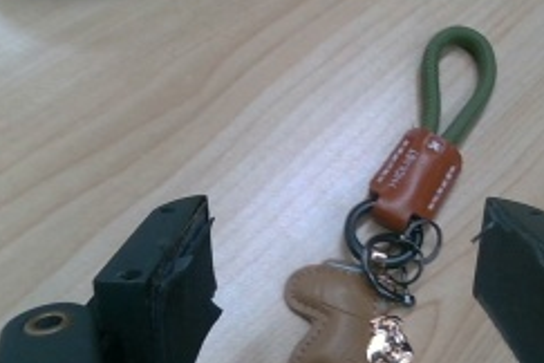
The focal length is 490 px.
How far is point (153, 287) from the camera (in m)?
0.077
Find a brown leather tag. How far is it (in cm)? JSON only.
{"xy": [419, 171], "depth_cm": 17.6}
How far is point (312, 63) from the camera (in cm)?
20.4
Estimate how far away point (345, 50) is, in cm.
20.9
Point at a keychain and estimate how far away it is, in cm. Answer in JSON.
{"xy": [352, 355], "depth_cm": 15.4}
